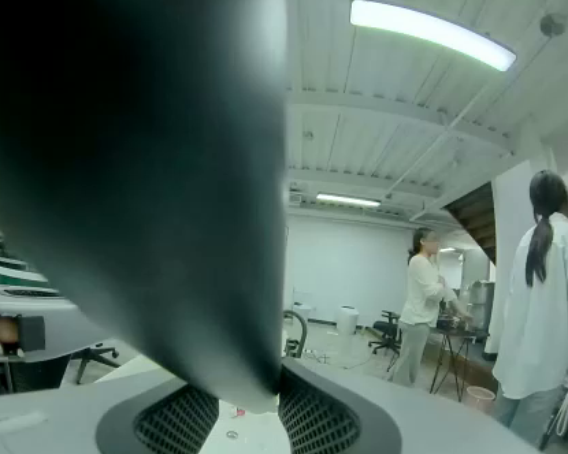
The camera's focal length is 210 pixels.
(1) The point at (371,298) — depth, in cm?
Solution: Depth: 448.9 cm.
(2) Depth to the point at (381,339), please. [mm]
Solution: Somewhere near 3453 mm.
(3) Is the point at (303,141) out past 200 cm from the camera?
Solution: yes
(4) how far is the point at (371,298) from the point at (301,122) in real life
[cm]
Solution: Around 392.7 cm, point to point.
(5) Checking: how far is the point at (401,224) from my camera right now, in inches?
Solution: Roughly 181.5 in from the viewpoint.
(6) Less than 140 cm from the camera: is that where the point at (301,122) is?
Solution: no
